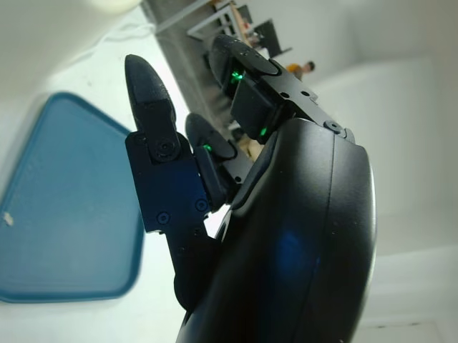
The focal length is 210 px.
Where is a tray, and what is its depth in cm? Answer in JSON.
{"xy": [64, 235], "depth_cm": 22.5}
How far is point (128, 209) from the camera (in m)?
0.309
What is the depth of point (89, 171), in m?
0.270
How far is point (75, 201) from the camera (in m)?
0.245
